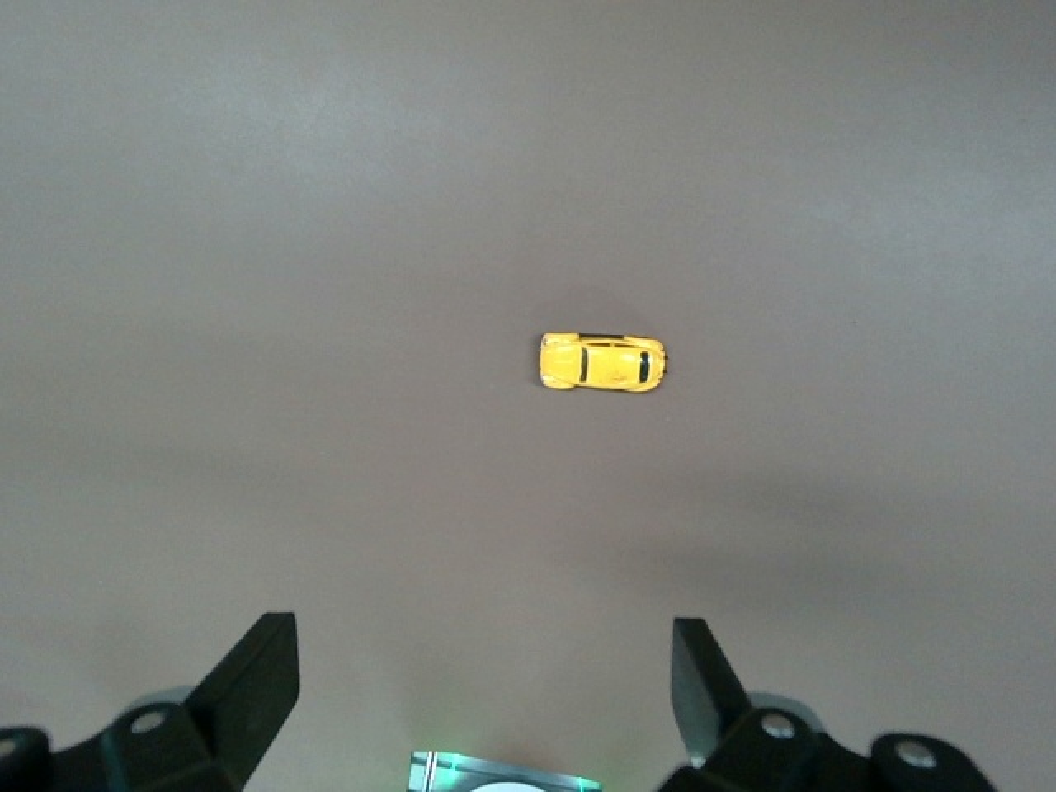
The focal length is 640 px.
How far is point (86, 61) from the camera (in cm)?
53.1
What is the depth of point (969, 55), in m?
0.497
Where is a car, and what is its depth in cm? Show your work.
Pixel: (603, 360)
Endpoints: (538, 360), (665, 365)
Span in the image = √((665 - 538)² + (365 - 360)²) = 127 px
Real span ≈ 10.6 cm
Distance = focal length × real span / span in the image = 640 × 10.6 / 127 = 53.4 cm
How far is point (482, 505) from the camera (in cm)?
59.2
